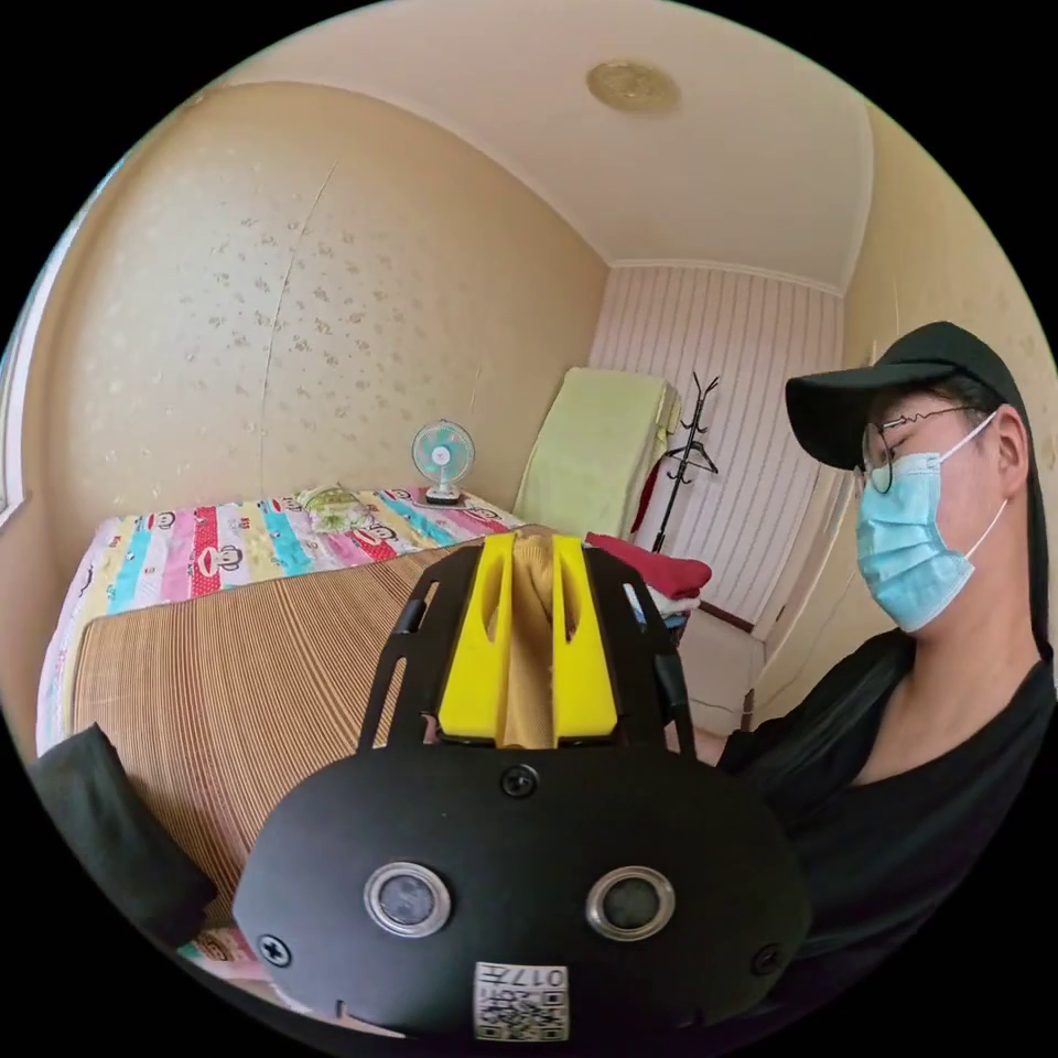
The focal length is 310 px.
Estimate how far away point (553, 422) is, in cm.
232.3
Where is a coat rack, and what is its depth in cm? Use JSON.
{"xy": [692, 446], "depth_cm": 195.3}
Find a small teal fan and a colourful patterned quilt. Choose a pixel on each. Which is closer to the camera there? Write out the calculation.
Small teal fan: pixel (442, 450), depth: about 152.2 cm
Colourful patterned quilt: pixel (284, 535), depth: about 94.1 cm
Compare the depths: 94.1 < 152.2
Closer to the camera: colourful patterned quilt
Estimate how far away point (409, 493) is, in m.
1.627
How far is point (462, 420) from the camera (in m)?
1.819
